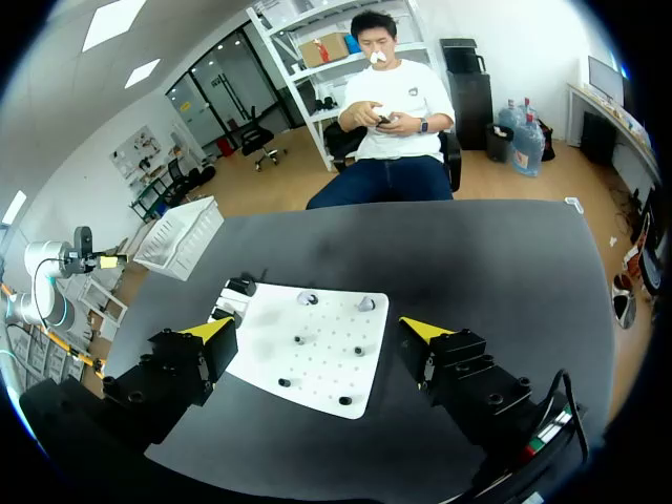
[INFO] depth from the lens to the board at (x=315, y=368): 23.8 centimetres
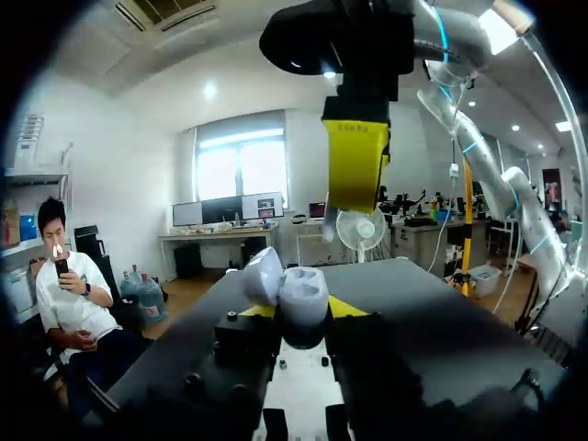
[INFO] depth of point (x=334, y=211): 9.6 centimetres
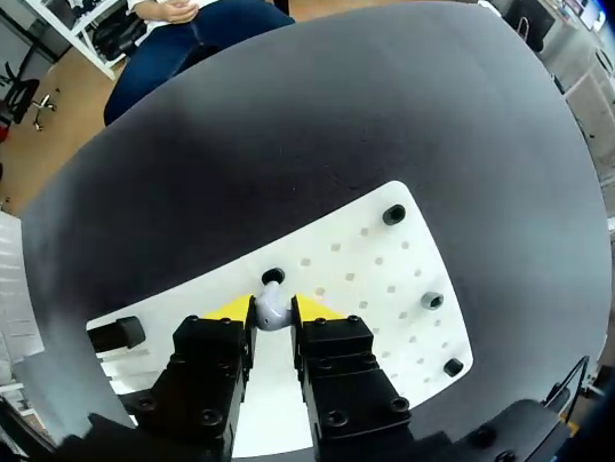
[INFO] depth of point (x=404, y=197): 14.6 centimetres
